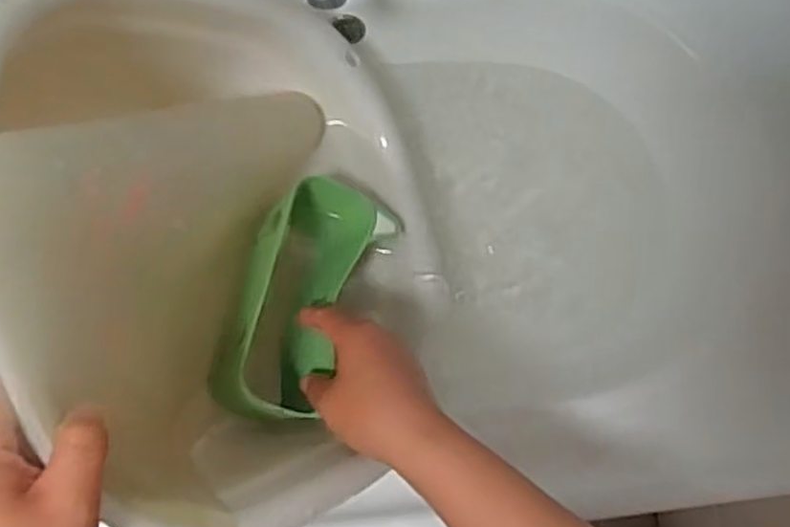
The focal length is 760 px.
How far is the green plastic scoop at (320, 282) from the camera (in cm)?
50.3
